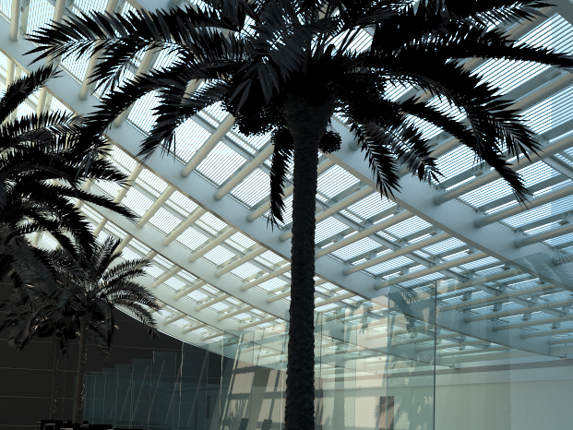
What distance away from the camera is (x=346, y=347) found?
9.46m

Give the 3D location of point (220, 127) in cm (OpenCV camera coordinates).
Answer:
(-131, -171, 1667)

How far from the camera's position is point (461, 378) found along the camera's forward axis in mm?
7043

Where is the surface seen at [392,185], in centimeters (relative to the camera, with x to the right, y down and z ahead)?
(133, -35, 1020)

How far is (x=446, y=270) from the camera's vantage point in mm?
18528

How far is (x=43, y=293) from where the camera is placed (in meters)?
23.3

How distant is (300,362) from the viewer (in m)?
7.57

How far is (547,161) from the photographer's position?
12491 millimetres

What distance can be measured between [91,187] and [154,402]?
9527mm

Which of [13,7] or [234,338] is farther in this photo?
[13,7]

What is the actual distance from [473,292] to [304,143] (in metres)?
2.27

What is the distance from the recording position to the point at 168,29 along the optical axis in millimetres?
7924

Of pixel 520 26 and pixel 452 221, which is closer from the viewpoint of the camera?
pixel 520 26

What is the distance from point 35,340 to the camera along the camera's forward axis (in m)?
35.6

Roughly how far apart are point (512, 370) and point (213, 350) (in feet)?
30.8

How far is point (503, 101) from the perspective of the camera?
8.60 meters

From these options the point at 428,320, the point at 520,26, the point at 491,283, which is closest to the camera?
the point at 491,283

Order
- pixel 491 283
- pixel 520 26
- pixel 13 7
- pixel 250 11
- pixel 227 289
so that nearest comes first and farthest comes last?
pixel 491 283
pixel 250 11
pixel 520 26
pixel 13 7
pixel 227 289

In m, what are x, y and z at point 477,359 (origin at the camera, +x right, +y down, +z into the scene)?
(1.67, 1.25, 6.86)

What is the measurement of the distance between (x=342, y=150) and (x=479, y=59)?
405 centimetres

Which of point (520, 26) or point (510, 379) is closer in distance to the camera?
point (510, 379)

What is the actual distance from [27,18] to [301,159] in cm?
1274

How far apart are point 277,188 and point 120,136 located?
10554 mm
